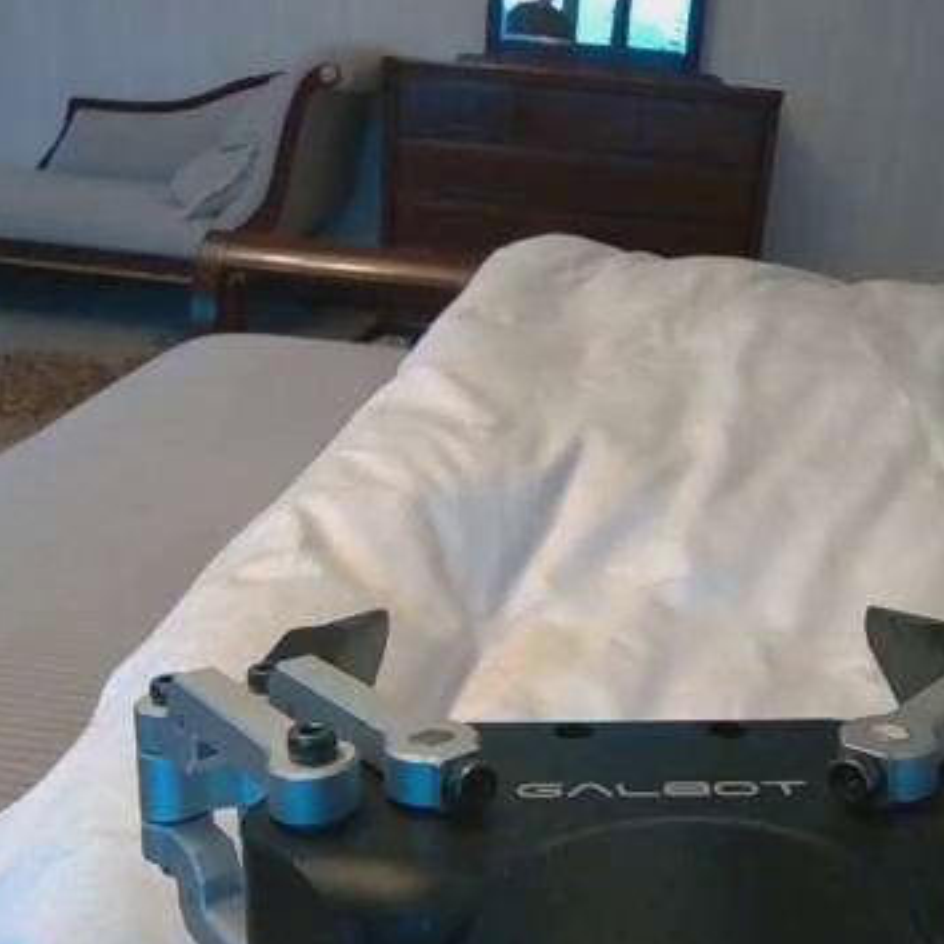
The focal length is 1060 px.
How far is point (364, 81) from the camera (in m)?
2.945
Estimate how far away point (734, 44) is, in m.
3.398
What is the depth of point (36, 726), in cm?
70.4
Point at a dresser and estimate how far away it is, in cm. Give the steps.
Pixel: (500, 150)
Endpoints: (385, 154), (771, 167)
Span in the image = √((771 − 385)² + (167 − 154)²) = 386 px
Physical span ≈ 112.6 cm
Distance from the camera = focal length × physical span ÷ span in the image = 1060 × 112.6 ÷ 386 = 309.2 cm
